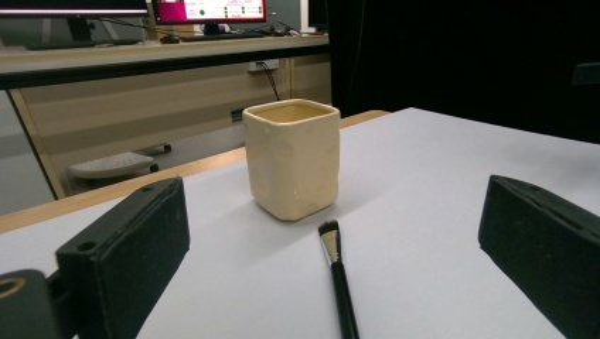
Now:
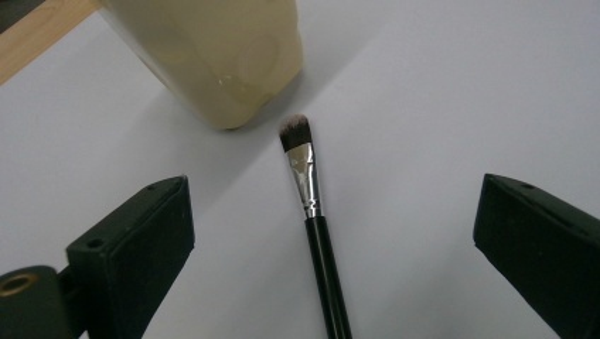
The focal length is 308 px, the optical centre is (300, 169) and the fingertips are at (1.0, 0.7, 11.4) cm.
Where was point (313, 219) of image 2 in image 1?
[336, 264]
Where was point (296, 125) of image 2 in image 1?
[330, 222]
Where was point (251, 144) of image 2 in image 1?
[298, 231]
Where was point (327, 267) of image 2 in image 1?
[345, 291]
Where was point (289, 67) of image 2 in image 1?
[329, 194]
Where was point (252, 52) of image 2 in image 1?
[314, 174]
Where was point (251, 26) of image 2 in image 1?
[317, 159]
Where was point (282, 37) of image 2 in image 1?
[330, 173]
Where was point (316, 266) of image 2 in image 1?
[337, 290]
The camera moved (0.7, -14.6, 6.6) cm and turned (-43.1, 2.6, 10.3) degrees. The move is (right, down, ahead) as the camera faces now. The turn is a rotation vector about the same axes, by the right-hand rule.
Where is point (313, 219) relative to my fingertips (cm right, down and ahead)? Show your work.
In image 1: (336, 264)
Lens distortion: small
Without the rotation = (336, 264) rotated by (43.1, -2.6, -10.3) degrees = (318, 13)
Parallax in y = 13 - 219 = -206 px
Pixels from centre = 13 - 169 = -156 px
Depth = (focal length * move down - pixels from centre * move ahead) / parallax = (308 * (-14.6) - (-156) * 6.6) / (-206) = (-4496.8 - (-1029.6)) / (-206) = -3467.2 / (-206) = 16.8 cm
Right of the camera = (x - centre x) * depth / focal length = (313 - 300) * 16.8 / 308 = 0.7 cm
Down from the camera = (y - centre y) * depth / focal length = (219 - 169) * 16.8 / 308 = 2.7 cm
Offset = (right, down, depth) - fingertips = (0.7, 2.7, 16.8) - (1.0, 0.7, 11.4) = (-0.3, 2.0, 5.4) cm
Between the fingers? no
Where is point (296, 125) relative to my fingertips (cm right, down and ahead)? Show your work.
In image 1: (330, 222)
Lens distortion: small
Without the rotation = (330, 222) rotated by (43.1, -2.6, -10.3) degrees = (306, -39)
Parallax in y = -39 - 125 = -164 px
Pixels from centre = -39 - 169 = -208 px
Depth = (focal length * move down - pixels from centre * move ahead) / parallax = (308 * (-14.6) - (-208) * 6.6) / (-164) = (-4496.8 - (-1372.8)) / (-164) = -3124 / (-164) = 19.0 cm
Right of the camera = (x - centre x) * depth / focal length = (296 - 300) * 19.0 / 308 = -0.2 cm
Down from the camera = (y - centre y) * depth / focal length = (125 - 169) * 19.0 / 308 = -2.7 cm
Offset = (right, down, depth) - fingertips = (-0.2, -2.7, 19.0) - (1.0, 0.7, 11.4) = (-1.2, -3.4, 7.6) cm
Between the fingers? no
